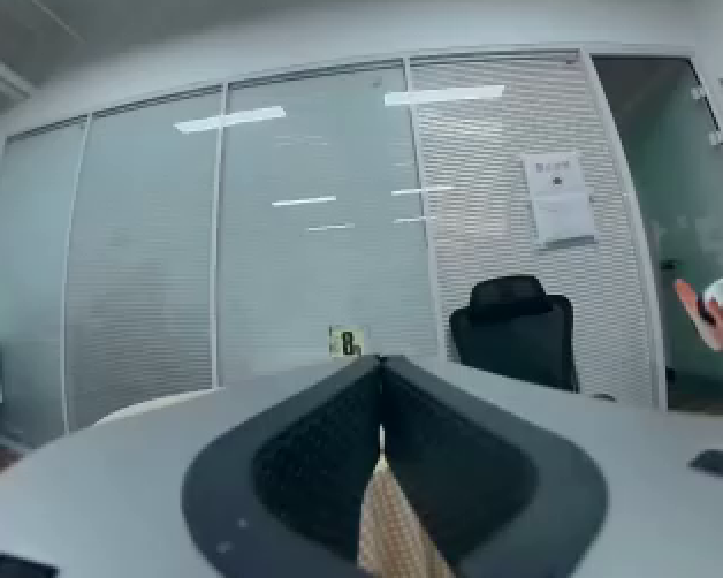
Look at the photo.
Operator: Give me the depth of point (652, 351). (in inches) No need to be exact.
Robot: About 60 inches from the camera.
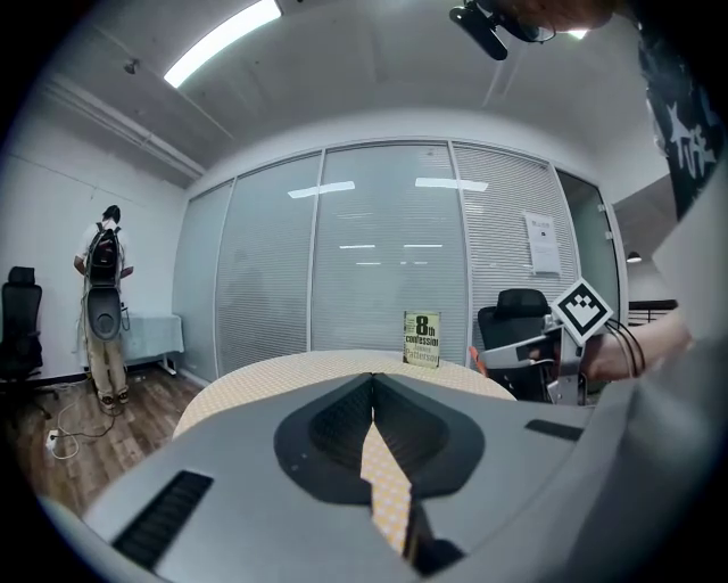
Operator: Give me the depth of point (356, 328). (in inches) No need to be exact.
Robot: About 45 inches from the camera.
